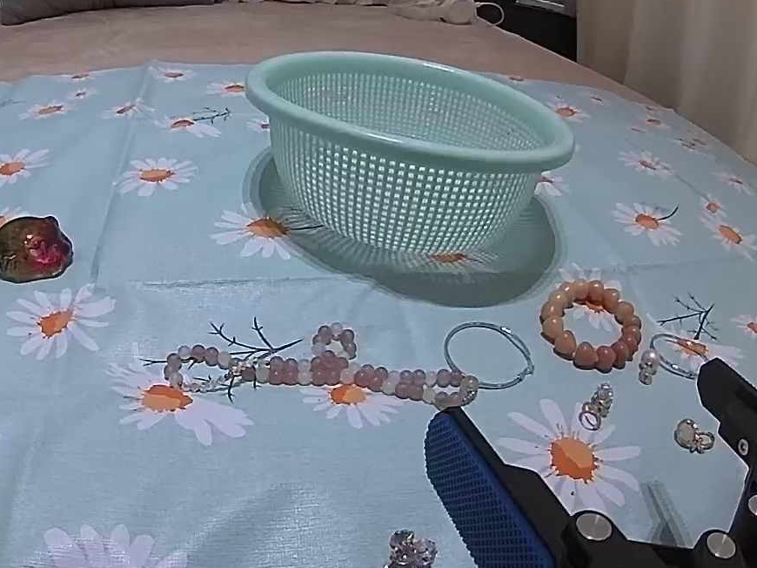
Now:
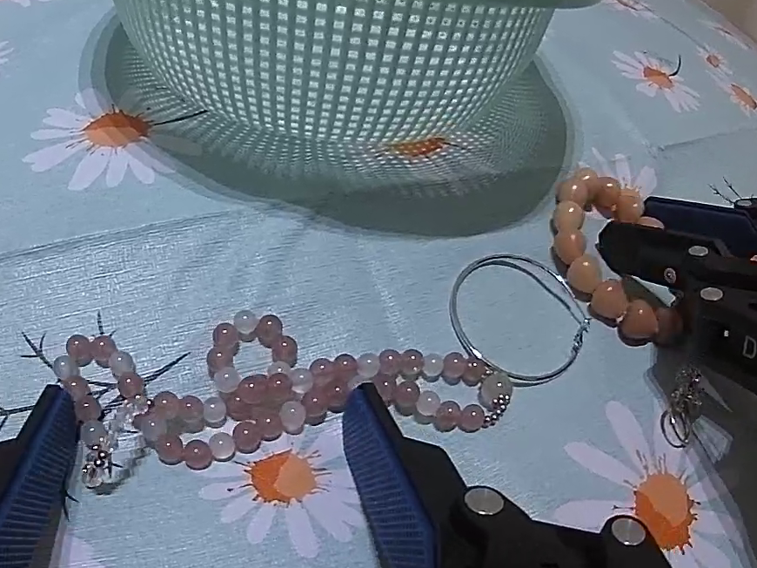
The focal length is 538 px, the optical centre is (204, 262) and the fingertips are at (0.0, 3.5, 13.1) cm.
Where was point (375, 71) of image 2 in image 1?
[424, 211]
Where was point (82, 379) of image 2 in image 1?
[244, 346]
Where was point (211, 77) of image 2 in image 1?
[330, 206]
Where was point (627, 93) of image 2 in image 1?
[614, 233]
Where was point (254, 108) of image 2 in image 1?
[351, 229]
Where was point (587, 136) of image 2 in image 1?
[570, 255]
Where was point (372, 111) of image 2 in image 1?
[422, 237]
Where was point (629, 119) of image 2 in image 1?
[610, 248]
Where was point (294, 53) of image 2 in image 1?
[380, 198]
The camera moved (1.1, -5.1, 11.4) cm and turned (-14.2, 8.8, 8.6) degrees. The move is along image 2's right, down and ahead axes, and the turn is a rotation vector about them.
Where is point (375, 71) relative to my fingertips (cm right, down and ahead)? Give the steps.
Match in image 1: (424, 211)
Lens distortion: too large to triangulate
Depth by eye ≈ 13.3 cm
Right of the camera ≈ 4.6 cm
Down from the camera ≈ -5.1 cm
From the fingertips = (right, down, depth) − fingertips = (4.6, -5.1, 13.3) − (0.0, 3.5, 13.1) = (4.6, -8.6, 0.2) cm
Would closing now pinch that exact spot? no
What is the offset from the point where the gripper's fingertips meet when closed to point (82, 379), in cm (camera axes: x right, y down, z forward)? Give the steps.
Match in image 1: (244, 346)
Lens distortion: small
Without the rotation = (244, 346) rotated by (14.2, -8.8, -8.6) degrees = (163, 211)
Disparity in y = 211 − 379 = -168 px
Pixels from centre = 211 − 262 = -51 px
Depth = (focal length × move down − pixels from centre × move ahead) / disparity = (538 × (-5.1) − (-51) × 11.4) / (-168) = (-2743.8 − (-581.4)) / (-168) = -2162.4 / (-168) = 12.9 cm
Right of the camera = (x − centre x) × depth / focal length = (82 − 204) × 12.9 / 538 = -2.9 cm
Down from the camera = (y − centre y) × depth / focal length = (379 − 262) × 12.9 / 538 = 2.8 cm
From the fingertips = (right, down, depth) − fingertips = (-2.9, 2.8, 12.9) − (0.0, 3.5, 13.1) = (-2.9, -0.7, -0.2) cm
Would closing now pinch that exact spot? maybe
